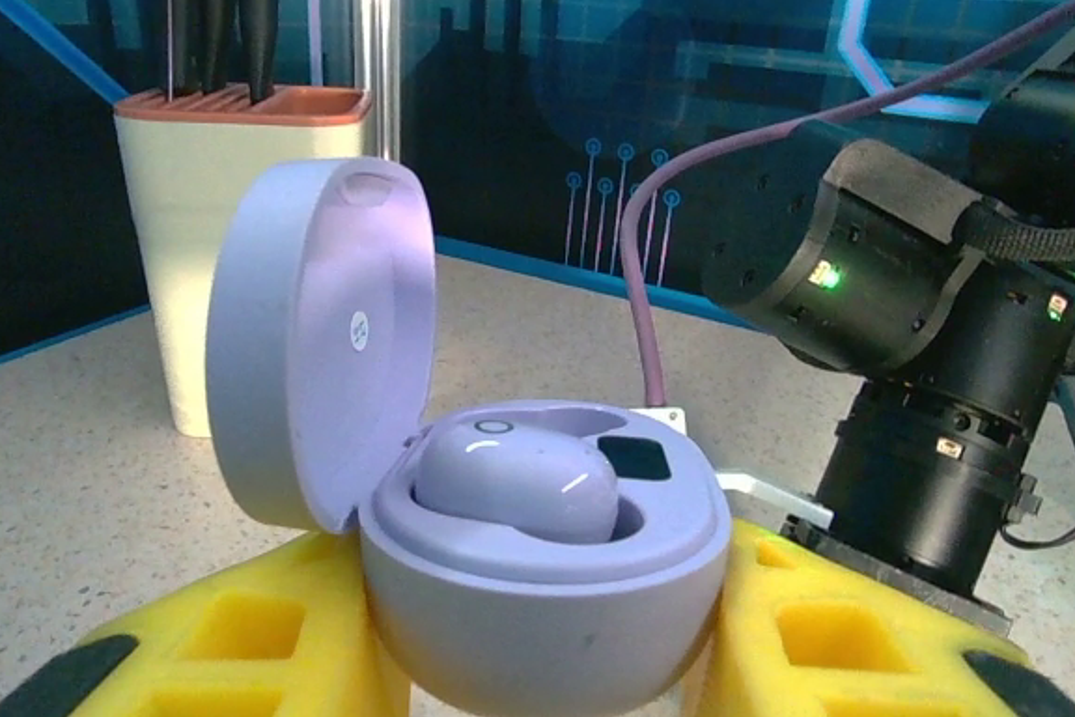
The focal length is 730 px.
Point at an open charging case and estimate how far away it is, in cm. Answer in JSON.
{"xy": [536, 630], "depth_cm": 6.0}
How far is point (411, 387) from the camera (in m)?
0.104
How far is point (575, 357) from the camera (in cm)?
59.5
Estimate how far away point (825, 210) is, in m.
0.210
